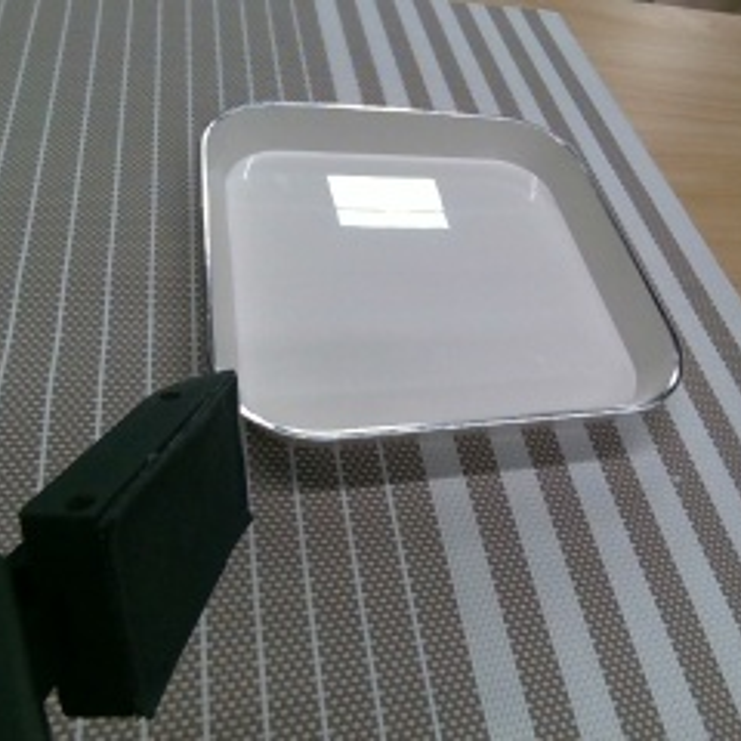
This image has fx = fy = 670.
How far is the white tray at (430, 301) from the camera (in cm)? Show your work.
Physical size ≈ 15.5 cm
Edges: (207, 278), (632, 253)
Apparent size = √((632 − 207)² + (278 − 253)²) = 426 px
Distance from the camera = focal length × physical size ÷ apparent size = 670 × 15.5 ÷ 426 = 24.4 cm
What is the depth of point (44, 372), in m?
0.19
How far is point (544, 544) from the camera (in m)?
0.19
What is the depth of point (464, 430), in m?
0.19
